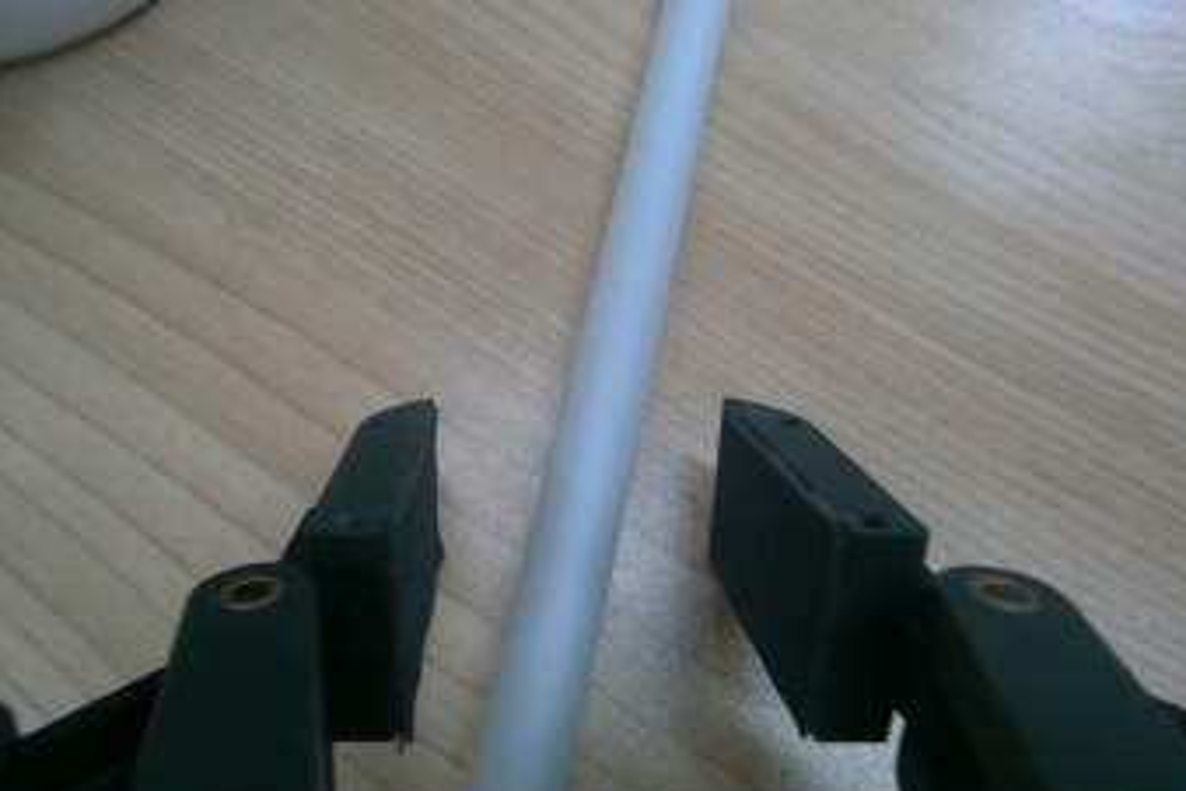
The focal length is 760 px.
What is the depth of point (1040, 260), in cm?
12.7
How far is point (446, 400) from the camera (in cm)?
12.1
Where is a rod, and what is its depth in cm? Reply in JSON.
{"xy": [544, 673], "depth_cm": 9.9}
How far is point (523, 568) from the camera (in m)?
0.107
